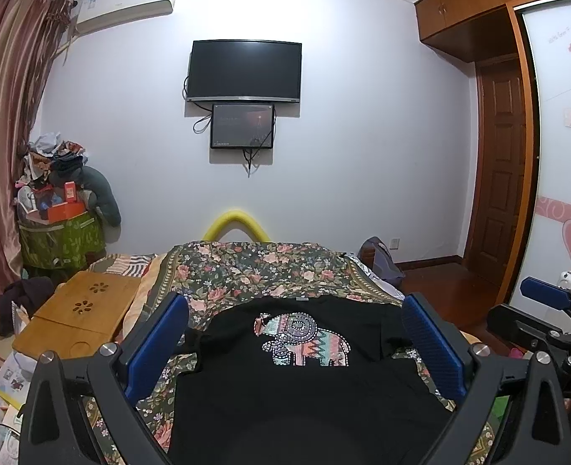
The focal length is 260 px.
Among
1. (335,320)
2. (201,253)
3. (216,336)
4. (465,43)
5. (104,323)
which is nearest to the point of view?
(216,336)

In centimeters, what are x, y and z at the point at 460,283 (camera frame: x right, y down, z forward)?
(149.7, 45.4, 180.7)

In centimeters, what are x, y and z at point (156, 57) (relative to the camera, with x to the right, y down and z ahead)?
(-89.5, -117.5, 127.8)

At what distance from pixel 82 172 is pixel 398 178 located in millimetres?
2258

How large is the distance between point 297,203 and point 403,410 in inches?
60.85

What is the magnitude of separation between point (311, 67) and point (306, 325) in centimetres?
164.0

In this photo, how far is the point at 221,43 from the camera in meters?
1.269

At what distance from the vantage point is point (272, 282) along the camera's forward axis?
82.7cm

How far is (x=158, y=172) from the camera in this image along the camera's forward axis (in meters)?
1.523

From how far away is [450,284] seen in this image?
180.4 cm

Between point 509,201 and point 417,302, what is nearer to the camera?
point 417,302

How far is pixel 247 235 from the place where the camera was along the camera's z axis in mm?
1749

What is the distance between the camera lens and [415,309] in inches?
3.81

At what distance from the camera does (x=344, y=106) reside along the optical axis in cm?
160.6

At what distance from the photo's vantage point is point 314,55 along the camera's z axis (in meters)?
1.458

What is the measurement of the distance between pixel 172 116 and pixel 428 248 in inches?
92.59

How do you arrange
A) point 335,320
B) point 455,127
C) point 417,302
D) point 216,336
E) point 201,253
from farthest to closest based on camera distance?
point 455,127 > point 201,253 > point 335,320 > point 216,336 > point 417,302

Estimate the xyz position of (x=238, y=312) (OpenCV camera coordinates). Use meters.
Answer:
(-0.106, 0.179, 0.546)

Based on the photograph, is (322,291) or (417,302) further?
(322,291)

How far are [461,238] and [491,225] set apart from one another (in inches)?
17.00

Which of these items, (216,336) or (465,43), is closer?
(216,336)

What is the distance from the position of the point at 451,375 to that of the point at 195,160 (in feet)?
5.573

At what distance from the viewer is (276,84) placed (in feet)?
4.659
